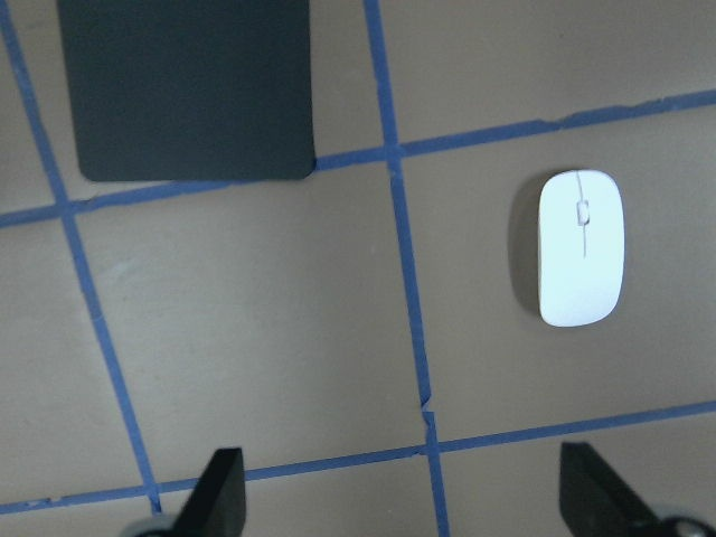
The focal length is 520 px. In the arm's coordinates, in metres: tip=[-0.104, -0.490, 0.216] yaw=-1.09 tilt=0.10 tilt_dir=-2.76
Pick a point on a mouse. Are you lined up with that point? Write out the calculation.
Mouse: at (580, 251)
Spot straight below the gripper: (379, 279)
Gap right in the image ≈ 0.137 m
Gap up in the image ≈ 0.022 m
Image right, in the arm's axes = (cos(yaw), sin(yaw)) = (cos(-1.09), sin(-1.09)) = (0.462, -0.887)
Image up, in the arm's axes = (-sin(yaw), cos(yaw)) = (0.887, 0.462)
Move = gap right × image right + gap up × image up = 0.137 × (0.462, -0.887) + 0.022 × (0.887, 0.462) = (0.083, -0.111) m
New position = tip + move = (-0.104, -0.490) + (0.083, -0.111) = (-0.021, -0.601) m
Distance to move = √(0.083² + (-0.111)²) = 0.139 m
Lined up (within 0.02 m)? 0.139 ≥ 0.02, so no
